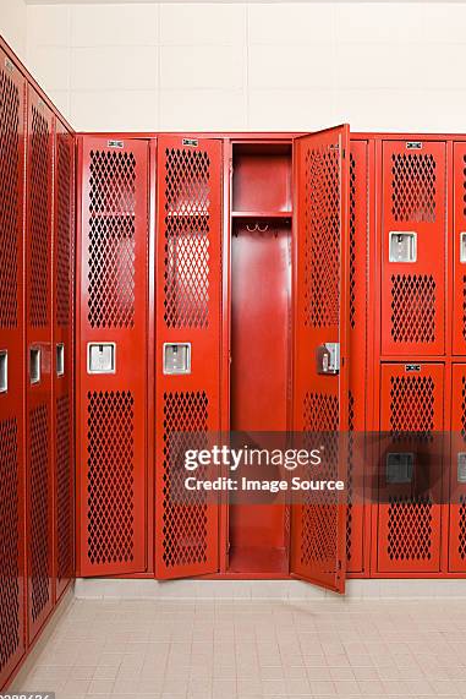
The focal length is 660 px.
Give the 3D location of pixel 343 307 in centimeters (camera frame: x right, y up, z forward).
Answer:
(53, 20, 319)

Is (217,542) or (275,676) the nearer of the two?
(275,676)

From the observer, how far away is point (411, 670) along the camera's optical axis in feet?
9.18

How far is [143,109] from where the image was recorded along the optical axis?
3664mm

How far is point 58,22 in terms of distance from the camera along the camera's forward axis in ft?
12.0

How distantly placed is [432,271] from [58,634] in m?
2.58

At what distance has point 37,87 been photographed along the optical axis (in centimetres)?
269

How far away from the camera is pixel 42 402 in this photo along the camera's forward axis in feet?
9.24

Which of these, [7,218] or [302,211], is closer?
[7,218]

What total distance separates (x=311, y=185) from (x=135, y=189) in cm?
92

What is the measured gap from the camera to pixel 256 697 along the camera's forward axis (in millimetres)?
2567

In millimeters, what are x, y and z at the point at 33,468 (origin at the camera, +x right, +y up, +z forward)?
(-820, -488, 2719)

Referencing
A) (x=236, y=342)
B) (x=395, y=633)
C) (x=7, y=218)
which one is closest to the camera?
(x=7, y=218)

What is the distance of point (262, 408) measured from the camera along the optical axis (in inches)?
152

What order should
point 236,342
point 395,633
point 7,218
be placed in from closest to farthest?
point 7,218
point 395,633
point 236,342

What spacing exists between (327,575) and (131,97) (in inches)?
108

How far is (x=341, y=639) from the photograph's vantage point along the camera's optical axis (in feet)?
10.0

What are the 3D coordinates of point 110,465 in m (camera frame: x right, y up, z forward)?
(-0.64, -0.60, 3.44)

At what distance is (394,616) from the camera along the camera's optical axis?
3.34m

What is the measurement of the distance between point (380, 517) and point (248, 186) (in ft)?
6.49

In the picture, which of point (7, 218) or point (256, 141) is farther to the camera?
point (256, 141)

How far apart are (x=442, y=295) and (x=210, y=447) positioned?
146 centimetres

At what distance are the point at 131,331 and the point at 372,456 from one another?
1.43 meters
